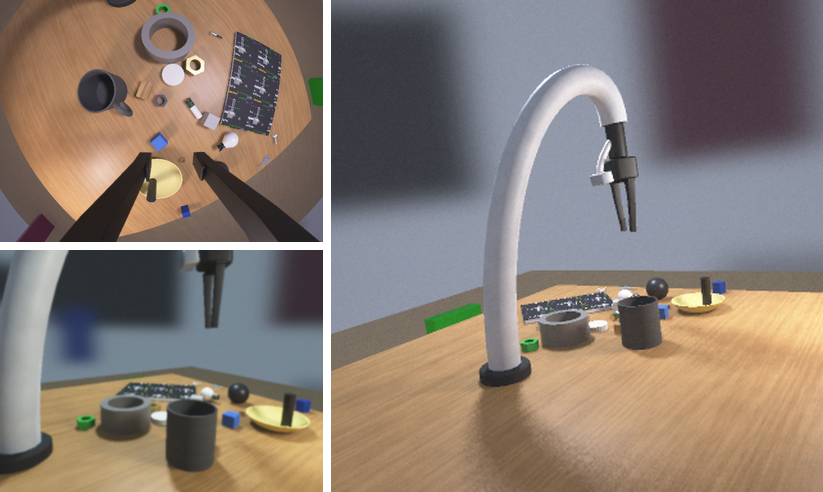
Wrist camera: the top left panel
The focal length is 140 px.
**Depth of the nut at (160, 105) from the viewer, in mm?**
Looks like 294 millimeters.

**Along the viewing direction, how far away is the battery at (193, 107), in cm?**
29.5 centimeters from the camera.

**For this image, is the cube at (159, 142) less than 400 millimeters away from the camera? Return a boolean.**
True

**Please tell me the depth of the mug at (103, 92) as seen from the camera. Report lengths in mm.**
I'd say 298 millimeters.

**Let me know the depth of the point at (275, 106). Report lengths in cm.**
I'd estimate 29.7 centimeters.

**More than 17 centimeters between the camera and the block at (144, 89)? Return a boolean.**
True

